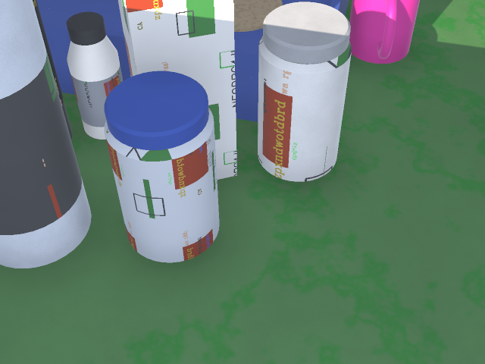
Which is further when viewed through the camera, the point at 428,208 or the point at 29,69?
the point at 428,208

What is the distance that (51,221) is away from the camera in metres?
0.45

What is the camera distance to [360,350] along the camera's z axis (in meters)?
0.42

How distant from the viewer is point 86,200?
0.49 metres

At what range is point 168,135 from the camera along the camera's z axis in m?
0.38

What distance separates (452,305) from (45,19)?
535mm

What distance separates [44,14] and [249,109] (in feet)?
0.99

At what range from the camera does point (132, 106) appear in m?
0.40

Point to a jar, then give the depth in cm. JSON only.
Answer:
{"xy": [301, 89], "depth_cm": 45.4}

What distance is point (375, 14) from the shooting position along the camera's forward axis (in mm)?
612

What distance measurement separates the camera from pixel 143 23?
1.343ft

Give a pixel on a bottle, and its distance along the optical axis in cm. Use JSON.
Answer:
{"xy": [92, 69], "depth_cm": 51.6}

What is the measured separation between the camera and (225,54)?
44.5 cm

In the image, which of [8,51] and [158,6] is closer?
[8,51]

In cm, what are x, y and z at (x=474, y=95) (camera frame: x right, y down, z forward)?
(22.9, -8.5, 61.2)

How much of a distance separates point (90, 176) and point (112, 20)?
0.806ft

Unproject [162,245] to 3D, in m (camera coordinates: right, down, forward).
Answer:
(-0.058, 0.046, 0.451)

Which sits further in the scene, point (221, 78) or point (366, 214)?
point (366, 214)

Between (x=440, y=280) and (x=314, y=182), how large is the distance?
132 millimetres
